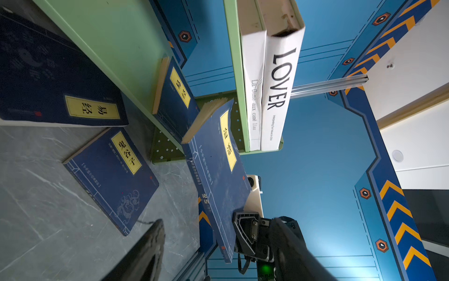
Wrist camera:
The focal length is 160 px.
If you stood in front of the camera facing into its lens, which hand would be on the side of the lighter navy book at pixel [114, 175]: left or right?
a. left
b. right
b.

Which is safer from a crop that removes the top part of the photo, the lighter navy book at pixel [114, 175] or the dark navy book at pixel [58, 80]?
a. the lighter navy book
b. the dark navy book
a.

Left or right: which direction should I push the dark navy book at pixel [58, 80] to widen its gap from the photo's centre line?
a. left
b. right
a.

